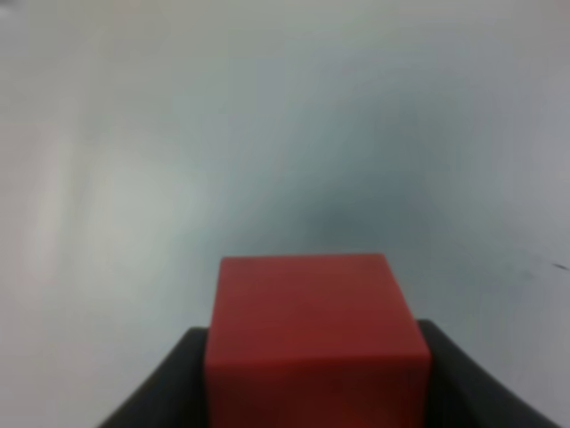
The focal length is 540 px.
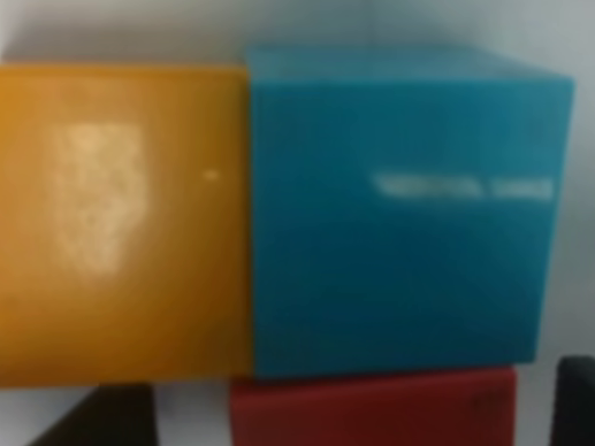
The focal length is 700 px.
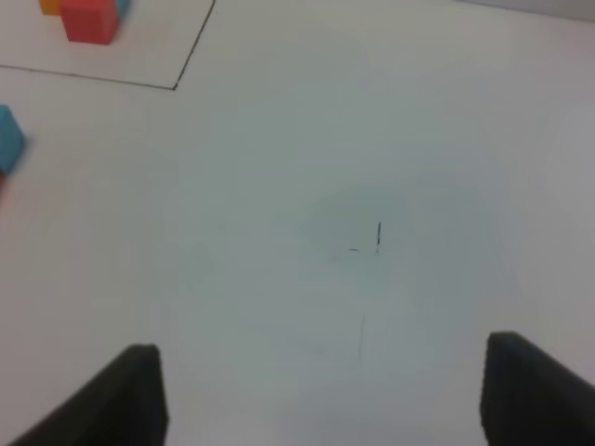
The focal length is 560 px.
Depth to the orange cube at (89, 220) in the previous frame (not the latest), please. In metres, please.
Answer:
0.091 m
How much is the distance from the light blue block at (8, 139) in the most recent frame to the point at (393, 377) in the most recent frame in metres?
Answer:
0.335 m
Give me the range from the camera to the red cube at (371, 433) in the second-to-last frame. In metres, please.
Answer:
0.101 m
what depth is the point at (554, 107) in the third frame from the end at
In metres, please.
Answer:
0.246 m
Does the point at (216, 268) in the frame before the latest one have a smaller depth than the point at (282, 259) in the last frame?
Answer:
Yes
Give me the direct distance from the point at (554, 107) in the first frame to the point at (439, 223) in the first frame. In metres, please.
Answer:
0.072 m
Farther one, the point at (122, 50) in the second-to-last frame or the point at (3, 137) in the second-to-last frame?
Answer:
The point at (122, 50) in the second-to-last frame
